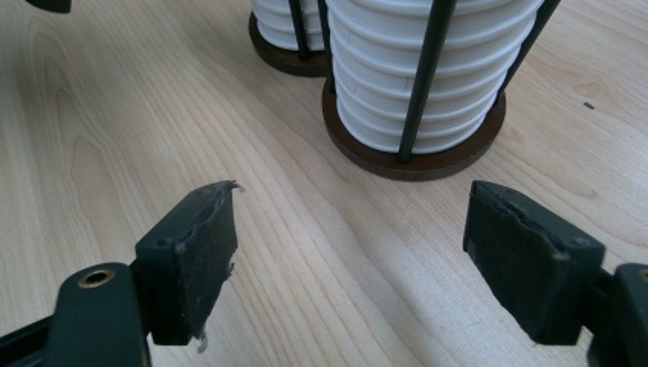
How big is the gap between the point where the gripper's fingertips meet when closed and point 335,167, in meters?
0.085

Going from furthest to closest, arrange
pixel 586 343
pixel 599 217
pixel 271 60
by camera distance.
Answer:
1. pixel 271 60
2. pixel 599 217
3. pixel 586 343

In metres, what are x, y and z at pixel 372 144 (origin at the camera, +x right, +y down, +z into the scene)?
(0.027, -0.021, 0.182)

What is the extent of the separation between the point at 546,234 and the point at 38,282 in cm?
24.0

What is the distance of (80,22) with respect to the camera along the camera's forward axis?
298mm

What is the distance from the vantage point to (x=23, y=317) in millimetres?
176

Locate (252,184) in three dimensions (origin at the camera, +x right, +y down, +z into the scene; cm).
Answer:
(-4.2, 0.1, 19.7)

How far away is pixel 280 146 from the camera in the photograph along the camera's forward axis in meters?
0.208

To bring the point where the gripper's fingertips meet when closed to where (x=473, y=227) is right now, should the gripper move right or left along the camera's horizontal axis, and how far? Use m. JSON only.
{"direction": "right", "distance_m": 0.033}

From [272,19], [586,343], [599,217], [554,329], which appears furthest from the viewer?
[272,19]

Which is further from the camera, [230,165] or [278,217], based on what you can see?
[230,165]

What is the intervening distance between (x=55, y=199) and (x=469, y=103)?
0.249 m

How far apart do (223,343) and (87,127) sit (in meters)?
0.185

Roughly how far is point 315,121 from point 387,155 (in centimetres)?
5.6

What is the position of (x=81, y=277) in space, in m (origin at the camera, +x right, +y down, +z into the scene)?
(-0.046, 0.018, 0.063)

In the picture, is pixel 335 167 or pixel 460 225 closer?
pixel 460 225

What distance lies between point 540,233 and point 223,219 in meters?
0.074

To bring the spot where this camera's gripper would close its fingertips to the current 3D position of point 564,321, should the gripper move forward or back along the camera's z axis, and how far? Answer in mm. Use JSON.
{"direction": "back", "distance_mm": 45}

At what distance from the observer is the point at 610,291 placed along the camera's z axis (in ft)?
0.200

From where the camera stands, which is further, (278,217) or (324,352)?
(278,217)

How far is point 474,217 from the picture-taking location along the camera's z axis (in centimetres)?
9.3

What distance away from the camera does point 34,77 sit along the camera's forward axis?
270 millimetres

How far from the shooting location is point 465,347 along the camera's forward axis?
0.145 metres

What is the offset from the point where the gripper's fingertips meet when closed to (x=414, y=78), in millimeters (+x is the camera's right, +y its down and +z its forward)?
(28, -49, 21)

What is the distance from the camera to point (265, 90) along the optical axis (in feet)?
0.761

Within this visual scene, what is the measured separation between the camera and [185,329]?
2.69 inches

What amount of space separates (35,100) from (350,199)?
25.9 centimetres
